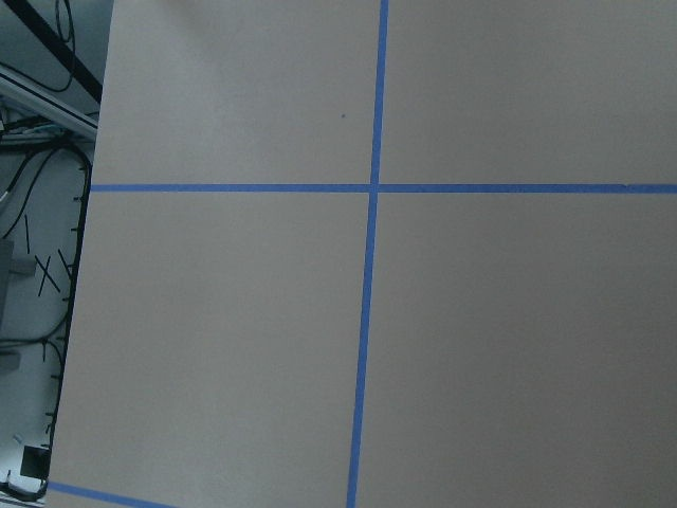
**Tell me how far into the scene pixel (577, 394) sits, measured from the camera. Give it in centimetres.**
49.8 cm

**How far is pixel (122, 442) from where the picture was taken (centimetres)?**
61.5 cm

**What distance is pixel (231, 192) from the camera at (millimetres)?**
623 mm

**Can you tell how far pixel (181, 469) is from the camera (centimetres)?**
59.2 cm

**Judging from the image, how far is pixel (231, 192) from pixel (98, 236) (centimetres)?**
19.9 cm

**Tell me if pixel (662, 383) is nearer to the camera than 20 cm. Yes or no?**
no

